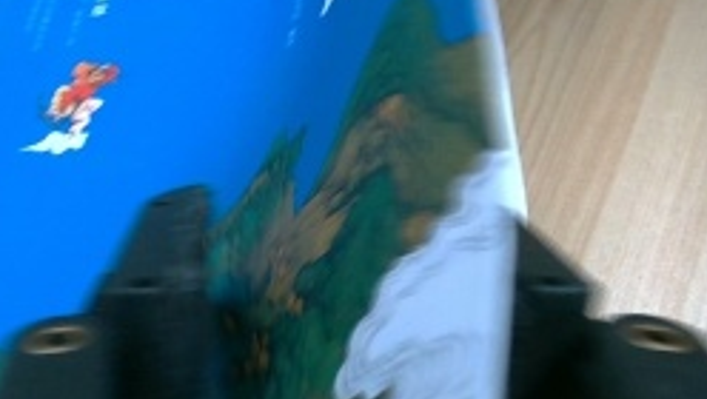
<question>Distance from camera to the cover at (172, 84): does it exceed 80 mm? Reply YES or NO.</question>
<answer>YES</answer>
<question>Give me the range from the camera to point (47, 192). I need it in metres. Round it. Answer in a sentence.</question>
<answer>Along the camera's viewing axis, point (47, 192) is 0.16 m out.</answer>
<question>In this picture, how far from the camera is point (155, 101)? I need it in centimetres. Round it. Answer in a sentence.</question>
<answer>From where the picture was taken, point (155, 101) is about 17 cm away.</answer>
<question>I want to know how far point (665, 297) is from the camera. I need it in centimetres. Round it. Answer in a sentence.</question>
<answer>Seen from the camera, point (665, 297) lies at a depth of 18 cm.</answer>
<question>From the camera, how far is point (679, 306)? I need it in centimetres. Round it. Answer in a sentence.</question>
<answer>Seen from the camera, point (679, 306) lies at a depth of 17 cm.</answer>
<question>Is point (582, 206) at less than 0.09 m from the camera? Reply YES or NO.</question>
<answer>NO</answer>
